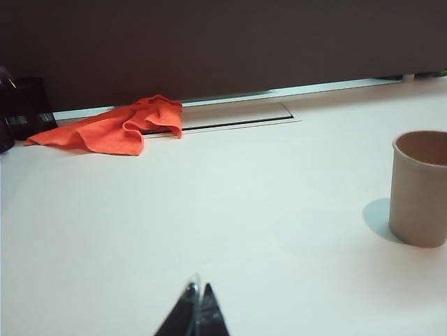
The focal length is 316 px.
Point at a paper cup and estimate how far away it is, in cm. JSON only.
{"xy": [418, 189], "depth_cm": 27.4}
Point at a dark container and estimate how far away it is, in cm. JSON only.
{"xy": [28, 106], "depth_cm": 58.7}
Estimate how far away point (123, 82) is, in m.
0.653
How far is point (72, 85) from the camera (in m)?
0.643
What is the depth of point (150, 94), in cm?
67.1
